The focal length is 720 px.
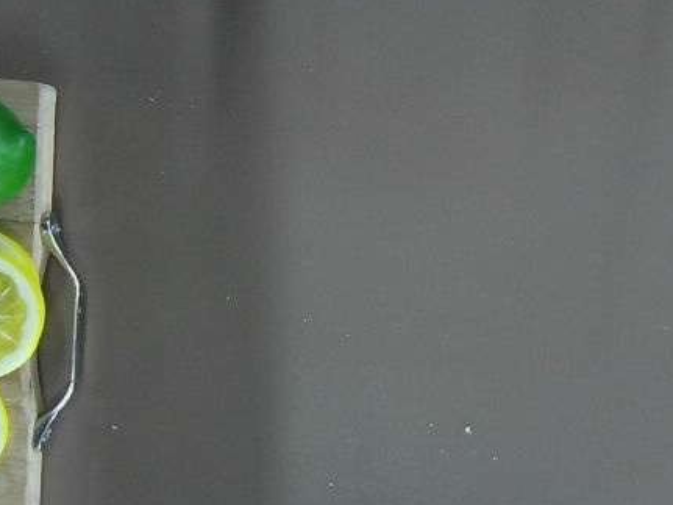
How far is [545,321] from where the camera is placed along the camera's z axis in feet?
1.143

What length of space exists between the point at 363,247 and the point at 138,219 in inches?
4.32

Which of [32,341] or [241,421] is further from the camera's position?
[241,421]

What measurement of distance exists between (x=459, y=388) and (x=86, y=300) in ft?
0.618

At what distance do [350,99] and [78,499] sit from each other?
0.796 feet

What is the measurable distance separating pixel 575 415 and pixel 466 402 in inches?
2.13

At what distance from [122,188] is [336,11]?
0.132m

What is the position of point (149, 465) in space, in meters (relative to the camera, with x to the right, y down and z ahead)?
(-0.094, 0.107, 0.370)

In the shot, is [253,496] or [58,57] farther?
[253,496]

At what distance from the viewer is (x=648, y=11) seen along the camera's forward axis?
32.6cm

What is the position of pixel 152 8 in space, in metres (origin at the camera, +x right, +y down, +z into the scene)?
(-0.086, -0.115, 0.340)

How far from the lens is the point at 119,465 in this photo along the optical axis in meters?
0.371

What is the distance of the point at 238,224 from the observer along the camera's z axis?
351 mm

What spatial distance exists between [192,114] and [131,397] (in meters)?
0.143

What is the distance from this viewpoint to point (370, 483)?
0.365m

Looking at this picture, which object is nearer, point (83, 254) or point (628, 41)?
point (628, 41)

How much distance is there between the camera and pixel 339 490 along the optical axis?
36.6 cm

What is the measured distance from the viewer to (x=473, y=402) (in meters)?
0.356

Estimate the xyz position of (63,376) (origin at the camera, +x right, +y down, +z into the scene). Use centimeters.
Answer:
(-13.5, 6.1, 36.6)

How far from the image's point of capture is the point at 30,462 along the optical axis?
0.363 m

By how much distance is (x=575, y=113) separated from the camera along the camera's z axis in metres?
0.334
